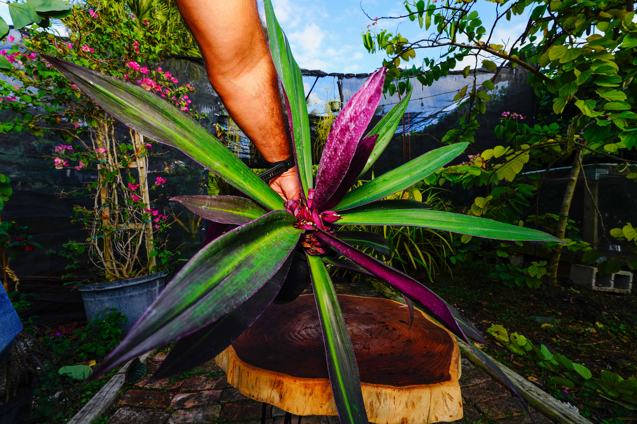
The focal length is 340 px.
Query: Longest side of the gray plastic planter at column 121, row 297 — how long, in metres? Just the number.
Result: 0.416
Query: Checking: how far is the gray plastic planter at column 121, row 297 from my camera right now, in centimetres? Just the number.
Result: 175.1
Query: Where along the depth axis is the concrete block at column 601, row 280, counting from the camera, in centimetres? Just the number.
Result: 186.5
